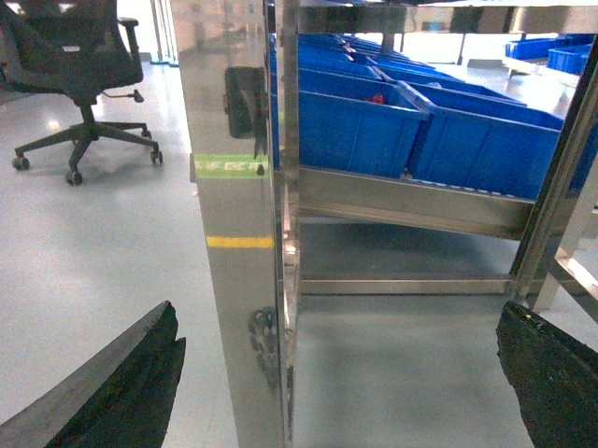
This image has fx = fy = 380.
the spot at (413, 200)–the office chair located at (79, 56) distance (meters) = 1.395
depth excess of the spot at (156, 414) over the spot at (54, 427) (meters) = 0.025
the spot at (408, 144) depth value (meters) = 0.844
